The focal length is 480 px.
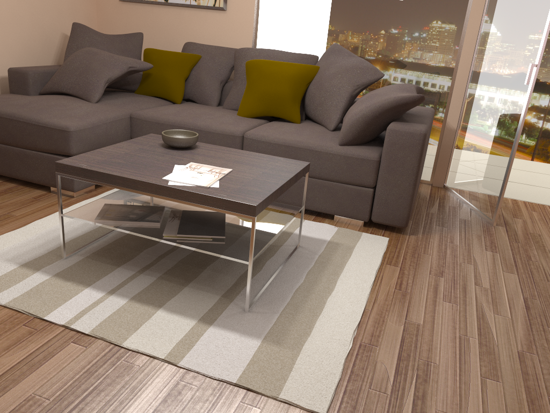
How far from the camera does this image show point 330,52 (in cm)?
409

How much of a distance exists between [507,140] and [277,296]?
230 cm

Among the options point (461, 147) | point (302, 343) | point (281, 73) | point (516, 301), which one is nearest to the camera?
point (302, 343)

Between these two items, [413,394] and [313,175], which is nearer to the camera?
[413,394]

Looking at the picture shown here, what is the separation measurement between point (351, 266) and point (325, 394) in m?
1.11

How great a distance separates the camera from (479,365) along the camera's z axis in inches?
82.0

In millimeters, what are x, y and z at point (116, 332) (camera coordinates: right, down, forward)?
(-683, 542, 2057)

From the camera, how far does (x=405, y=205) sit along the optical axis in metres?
3.28

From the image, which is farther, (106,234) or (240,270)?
(106,234)

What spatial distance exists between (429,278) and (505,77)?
1870 millimetres

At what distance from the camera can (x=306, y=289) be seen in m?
2.55

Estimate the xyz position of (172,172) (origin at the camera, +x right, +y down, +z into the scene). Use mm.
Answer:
(-524, -174, 2428)

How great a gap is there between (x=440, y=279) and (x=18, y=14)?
4288 millimetres

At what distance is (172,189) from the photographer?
2.22 metres

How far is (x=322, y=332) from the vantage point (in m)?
2.20

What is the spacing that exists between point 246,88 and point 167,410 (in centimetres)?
294

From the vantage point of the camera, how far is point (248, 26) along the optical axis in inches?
187

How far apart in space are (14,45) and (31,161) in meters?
1.61

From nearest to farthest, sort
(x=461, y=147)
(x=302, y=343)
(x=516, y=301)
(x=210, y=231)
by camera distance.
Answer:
1. (x=302, y=343)
2. (x=210, y=231)
3. (x=516, y=301)
4. (x=461, y=147)

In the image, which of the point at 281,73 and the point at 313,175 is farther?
the point at 281,73

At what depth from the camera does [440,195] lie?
171 inches

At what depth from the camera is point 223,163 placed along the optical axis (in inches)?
105

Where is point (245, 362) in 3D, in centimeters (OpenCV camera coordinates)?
(-12, 64, 195)
